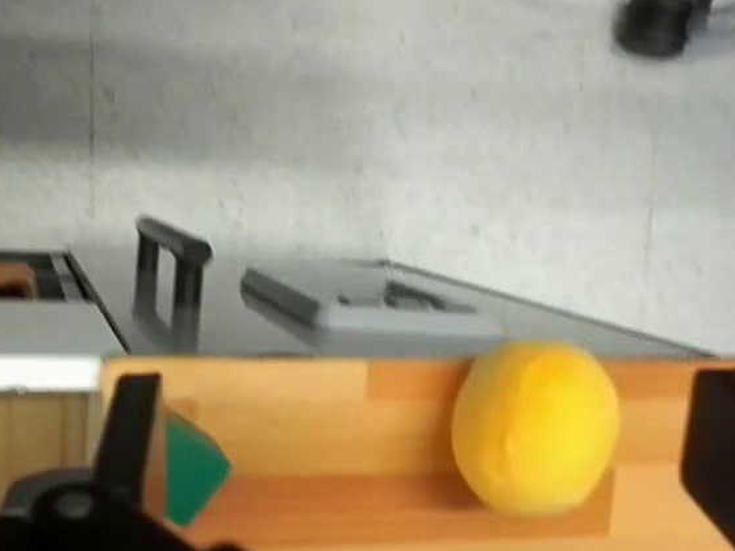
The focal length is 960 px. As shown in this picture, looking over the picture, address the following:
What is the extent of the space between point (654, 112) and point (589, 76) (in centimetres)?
8.7

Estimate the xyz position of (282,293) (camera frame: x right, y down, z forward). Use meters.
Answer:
(-0.053, 0.011, 0.588)

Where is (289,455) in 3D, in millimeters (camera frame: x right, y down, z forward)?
(-33, 75, 399)

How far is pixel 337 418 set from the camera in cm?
40.4

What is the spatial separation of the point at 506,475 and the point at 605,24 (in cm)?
78.8

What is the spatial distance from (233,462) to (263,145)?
60.9 cm

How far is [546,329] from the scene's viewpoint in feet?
1.877

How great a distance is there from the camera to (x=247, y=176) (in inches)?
37.84

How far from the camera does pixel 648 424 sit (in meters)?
0.451

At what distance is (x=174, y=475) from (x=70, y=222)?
607 millimetres

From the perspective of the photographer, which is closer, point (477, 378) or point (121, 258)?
point (477, 378)

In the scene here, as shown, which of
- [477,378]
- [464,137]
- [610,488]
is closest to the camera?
[477,378]

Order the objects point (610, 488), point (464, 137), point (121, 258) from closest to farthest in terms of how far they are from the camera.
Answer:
point (610, 488) → point (121, 258) → point (464, 137)

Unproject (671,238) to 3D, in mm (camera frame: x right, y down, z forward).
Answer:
(333, -40, 1118)

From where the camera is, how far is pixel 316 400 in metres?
0.400

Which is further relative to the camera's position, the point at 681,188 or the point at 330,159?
the point at 681,188

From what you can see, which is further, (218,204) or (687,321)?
(687,321)

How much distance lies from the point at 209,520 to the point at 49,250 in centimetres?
58.6

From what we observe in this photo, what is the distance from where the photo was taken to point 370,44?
0.983m

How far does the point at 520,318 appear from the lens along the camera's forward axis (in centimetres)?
61.4

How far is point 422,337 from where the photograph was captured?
1.700ft

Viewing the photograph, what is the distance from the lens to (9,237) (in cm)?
89.8

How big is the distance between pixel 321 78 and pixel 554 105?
25.6 centimetres
